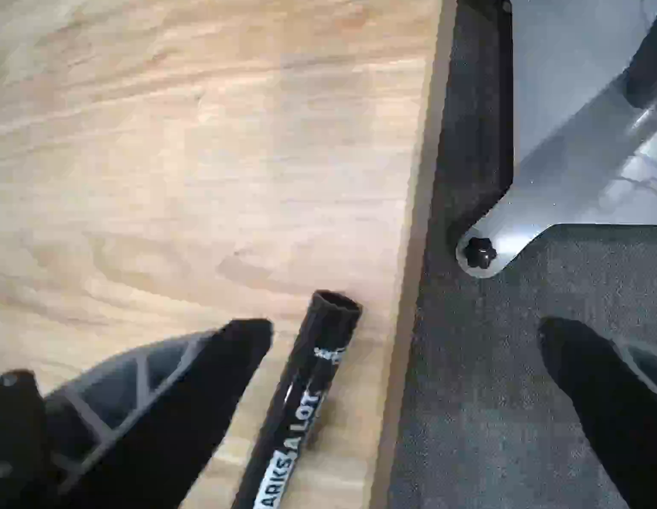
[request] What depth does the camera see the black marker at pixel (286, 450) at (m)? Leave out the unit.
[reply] 0.159
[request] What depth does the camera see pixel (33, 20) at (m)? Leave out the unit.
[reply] 0.266
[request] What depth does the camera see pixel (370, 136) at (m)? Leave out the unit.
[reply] 0.165
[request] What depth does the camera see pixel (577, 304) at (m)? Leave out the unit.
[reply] 0.767
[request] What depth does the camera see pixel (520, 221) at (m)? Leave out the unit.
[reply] 0.737
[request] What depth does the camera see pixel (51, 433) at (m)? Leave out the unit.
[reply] 0.067
